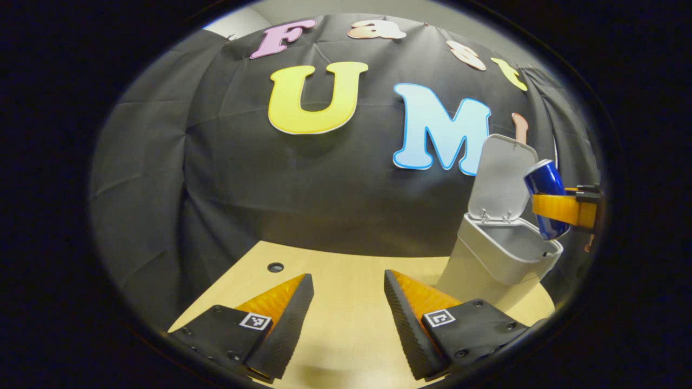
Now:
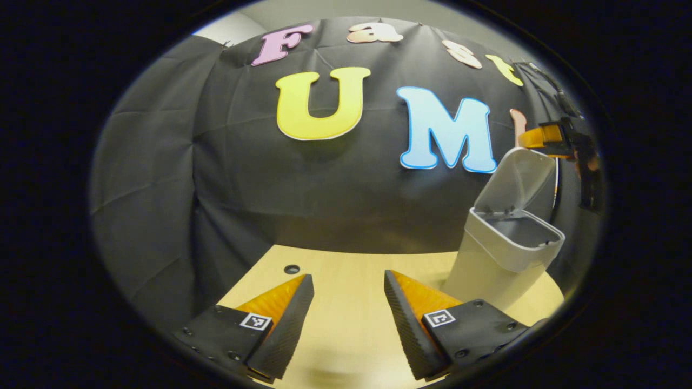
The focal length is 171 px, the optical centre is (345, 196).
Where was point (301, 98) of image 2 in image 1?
[294, 91]
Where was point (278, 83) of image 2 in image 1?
[273, 76]
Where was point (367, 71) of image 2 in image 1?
[365, 66]
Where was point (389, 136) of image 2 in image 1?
[383, 134]
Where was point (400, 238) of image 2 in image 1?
[389, 240]
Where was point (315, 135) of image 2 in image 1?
[306, 129]
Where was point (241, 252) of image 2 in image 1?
[227, 247]
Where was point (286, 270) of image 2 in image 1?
[270, 268]
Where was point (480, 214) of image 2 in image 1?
[474, 220]
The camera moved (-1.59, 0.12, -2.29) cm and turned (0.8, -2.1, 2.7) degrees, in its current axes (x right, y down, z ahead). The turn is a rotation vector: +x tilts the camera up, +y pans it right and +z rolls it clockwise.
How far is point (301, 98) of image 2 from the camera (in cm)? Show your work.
In image 1: (294, 91)
Lens distortion: too large to triangulate
Depth by eye ≈ 48.5 cm
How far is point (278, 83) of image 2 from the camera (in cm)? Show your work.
In image 1: (273, 76)
Lens distortion: too large to triangulate
Depth by eye ≈ 48.1 cm
